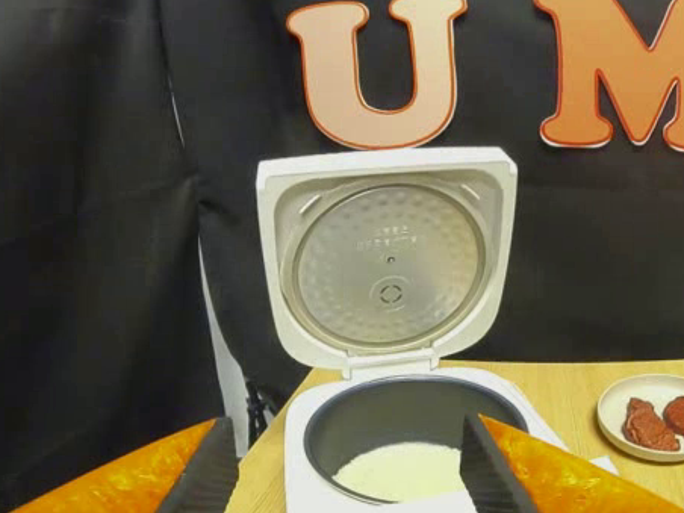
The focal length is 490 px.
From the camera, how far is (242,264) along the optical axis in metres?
1.08

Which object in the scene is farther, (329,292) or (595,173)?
(595,173)

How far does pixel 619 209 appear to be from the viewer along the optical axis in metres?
0.68

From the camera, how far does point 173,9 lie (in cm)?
86.7

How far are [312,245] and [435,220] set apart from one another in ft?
0.39

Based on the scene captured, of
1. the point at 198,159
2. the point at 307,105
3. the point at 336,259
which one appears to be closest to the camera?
the point at 336,259

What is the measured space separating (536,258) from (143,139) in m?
0.77

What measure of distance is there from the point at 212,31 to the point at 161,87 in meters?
0.17

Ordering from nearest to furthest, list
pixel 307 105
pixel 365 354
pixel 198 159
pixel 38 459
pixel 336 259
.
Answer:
pixel 336 259, pixel 365 354, pixel 38 459, pixel 307 105, pixel 198 159

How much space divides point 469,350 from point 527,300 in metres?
0.16

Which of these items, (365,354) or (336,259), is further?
(365,354)

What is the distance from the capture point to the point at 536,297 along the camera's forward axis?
78.1cm

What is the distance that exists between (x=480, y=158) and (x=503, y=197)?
5.0 centimetres

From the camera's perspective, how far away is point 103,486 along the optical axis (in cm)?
9.7

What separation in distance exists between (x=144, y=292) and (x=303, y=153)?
1.455 ft

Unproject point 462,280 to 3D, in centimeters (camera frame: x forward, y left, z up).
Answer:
(48.5, -12.3, -2.9)

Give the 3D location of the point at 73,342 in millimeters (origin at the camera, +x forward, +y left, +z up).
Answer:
(722, 455, -172)

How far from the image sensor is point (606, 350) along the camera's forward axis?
2.466 ft

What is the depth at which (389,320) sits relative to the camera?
506mm

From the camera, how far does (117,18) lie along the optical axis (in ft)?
2.48

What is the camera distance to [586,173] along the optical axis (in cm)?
68.5

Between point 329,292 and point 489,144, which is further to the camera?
point 489,144

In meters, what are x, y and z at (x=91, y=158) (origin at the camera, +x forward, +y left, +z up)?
(0.747, 0.437, 0.190)
